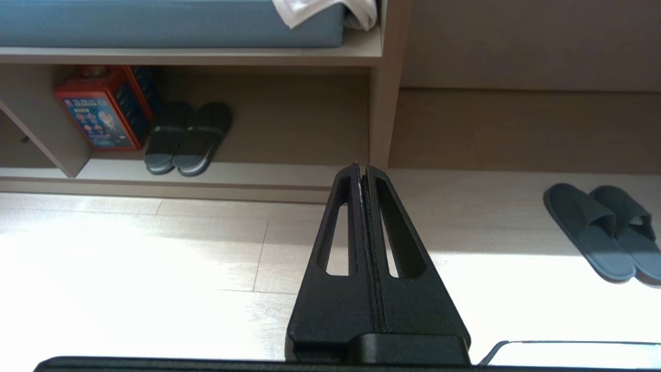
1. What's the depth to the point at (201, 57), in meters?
0.596m.
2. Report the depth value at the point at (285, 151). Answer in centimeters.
93.7cm.
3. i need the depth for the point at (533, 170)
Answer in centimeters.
96.1cm.
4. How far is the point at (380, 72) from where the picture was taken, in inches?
23.5in.
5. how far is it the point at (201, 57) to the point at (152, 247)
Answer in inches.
19.8in.
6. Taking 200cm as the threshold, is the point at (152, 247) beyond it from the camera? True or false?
False.
